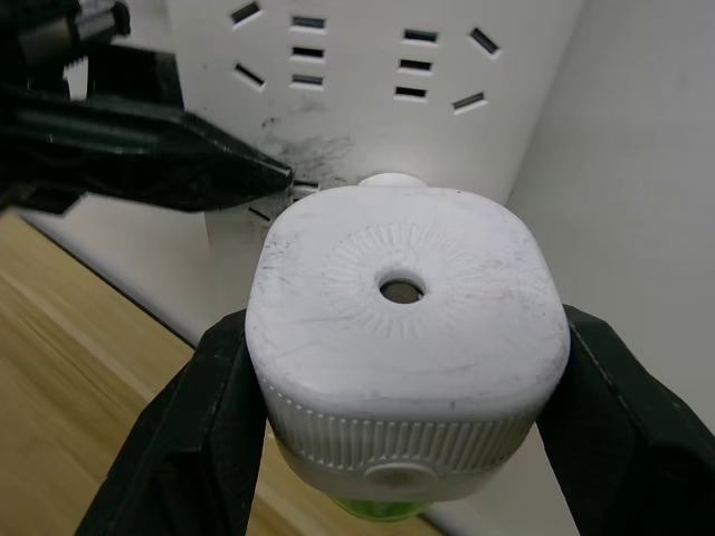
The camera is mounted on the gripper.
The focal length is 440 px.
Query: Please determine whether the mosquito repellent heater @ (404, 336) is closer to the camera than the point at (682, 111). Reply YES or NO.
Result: YES
